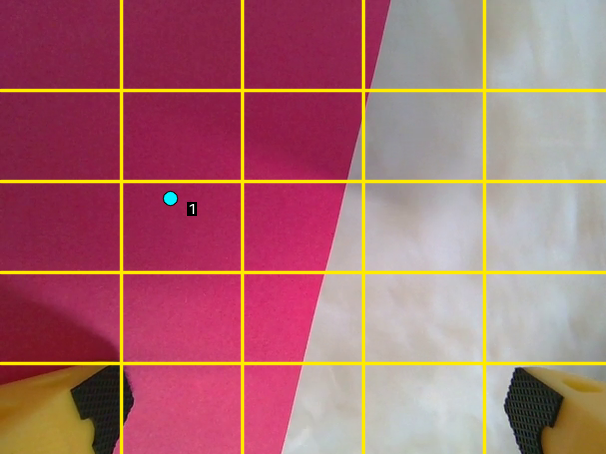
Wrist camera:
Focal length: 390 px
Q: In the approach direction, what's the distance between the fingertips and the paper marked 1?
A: ~1.3 centimeters
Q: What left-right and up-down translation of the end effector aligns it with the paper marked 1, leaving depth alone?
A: left 3.3 centimeters, then up 4.2 centimeters
